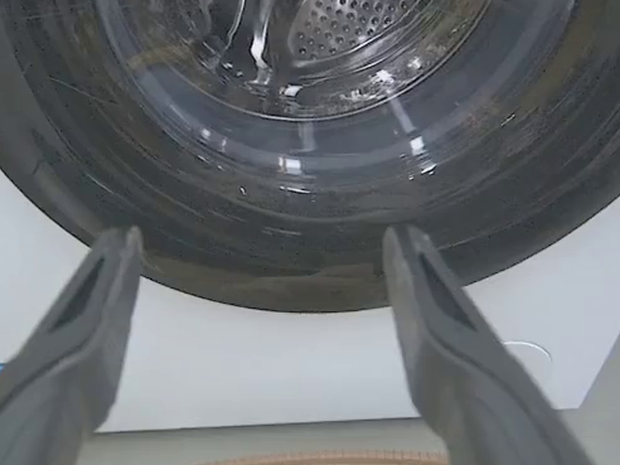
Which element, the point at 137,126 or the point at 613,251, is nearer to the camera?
the point at 137,126

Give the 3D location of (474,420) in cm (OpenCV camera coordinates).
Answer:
(1.8, 2.1, 7.0)

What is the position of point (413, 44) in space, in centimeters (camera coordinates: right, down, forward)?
(7.5, -13.8, 45.2)

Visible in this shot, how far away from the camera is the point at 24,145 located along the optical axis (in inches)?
15.06

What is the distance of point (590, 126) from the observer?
0.42m

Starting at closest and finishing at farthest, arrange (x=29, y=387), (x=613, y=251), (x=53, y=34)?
(x=29, y=387) < (x=53, y=34) < (x=613, y=251)

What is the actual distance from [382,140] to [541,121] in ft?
0.38

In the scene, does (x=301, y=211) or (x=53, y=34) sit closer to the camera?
(x=53, y=34)

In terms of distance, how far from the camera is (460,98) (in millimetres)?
465

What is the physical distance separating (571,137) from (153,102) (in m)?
0.29

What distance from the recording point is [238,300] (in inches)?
19.03

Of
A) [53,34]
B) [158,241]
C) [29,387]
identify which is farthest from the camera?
[158,241]

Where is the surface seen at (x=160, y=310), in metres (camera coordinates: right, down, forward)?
(-0.129, 0.067, 0.526)

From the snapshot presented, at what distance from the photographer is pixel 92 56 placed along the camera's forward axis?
0.38 m

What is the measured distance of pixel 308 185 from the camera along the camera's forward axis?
469mm

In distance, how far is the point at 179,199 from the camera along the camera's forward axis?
1.428 feet

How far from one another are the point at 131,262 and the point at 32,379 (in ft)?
0.09

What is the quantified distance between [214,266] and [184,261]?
2.3cm

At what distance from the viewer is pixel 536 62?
430mm

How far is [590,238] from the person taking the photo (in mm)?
530

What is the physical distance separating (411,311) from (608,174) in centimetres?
40.4

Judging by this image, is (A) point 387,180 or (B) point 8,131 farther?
(A) point 387,180
